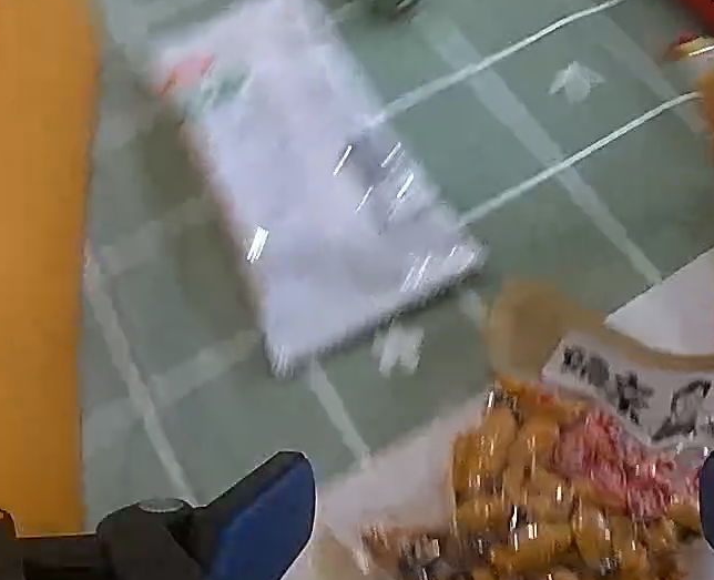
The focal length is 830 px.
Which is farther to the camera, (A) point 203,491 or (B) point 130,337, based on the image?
(B) point 130,337

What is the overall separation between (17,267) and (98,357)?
44 mm

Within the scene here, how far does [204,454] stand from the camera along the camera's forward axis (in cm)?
22.7

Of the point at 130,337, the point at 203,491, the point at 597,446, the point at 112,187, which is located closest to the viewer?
the point at 597,446

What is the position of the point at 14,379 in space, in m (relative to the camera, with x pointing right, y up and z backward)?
(-0.090, -0.023, -0.202)

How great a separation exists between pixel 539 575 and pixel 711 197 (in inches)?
5.04

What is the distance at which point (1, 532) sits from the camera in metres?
0.095

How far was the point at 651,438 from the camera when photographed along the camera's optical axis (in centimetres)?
19.9

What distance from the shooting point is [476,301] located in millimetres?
236

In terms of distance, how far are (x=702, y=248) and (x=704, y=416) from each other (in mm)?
57

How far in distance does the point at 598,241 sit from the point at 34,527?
6.97 inches

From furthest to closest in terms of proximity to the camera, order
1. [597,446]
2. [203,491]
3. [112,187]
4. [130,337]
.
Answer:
[112,187]
[130,337]
[203,491]
[597,446]

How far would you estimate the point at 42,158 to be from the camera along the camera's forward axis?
243 mm

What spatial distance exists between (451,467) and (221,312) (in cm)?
8.4

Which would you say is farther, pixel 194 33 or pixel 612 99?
pixel 194 33

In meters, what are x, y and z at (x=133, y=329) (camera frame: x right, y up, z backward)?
(-0.069, -0.012, -0.249)

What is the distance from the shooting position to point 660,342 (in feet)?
0.719

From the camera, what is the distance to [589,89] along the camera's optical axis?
0.867 feet

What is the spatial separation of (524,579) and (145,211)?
0.166m

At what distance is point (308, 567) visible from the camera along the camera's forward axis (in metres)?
0.208

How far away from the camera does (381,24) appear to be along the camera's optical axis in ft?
0.953

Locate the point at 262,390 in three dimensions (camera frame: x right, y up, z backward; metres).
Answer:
(-0.027, -0.028, -0.233)

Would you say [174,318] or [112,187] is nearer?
[174,318]
